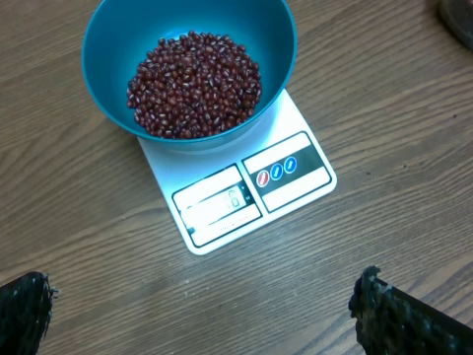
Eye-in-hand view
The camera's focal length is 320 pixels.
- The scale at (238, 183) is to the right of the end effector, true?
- Yes.
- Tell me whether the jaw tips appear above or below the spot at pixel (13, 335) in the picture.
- Above.
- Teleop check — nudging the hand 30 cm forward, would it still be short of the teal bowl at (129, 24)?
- No.
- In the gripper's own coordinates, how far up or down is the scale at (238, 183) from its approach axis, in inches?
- 2.5 in down.
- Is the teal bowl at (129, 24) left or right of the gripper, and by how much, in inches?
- 2.7 in to the left.
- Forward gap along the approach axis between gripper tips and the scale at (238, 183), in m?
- Approximately 0.194 m.
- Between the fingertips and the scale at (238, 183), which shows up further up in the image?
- The scale at (238, 183).
